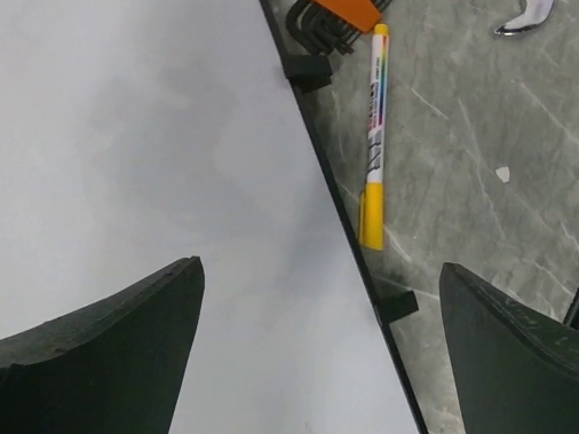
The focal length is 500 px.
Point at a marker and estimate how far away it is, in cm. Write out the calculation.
Position in the image: (372, 197)
Edges: (371, 248), (377, 25)
Apparent span = √((377 − 371)² + (248 − 25)²) = 223 px
True span ≈ 14.1 cm
Distance = focal length × true span / apparent span = 500 × 14.1 / 223 = 31.6 cm
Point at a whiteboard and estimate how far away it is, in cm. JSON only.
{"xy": [82, 143], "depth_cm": 23.2}
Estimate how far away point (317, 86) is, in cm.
30.9
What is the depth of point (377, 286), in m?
0.319
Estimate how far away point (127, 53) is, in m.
0.250
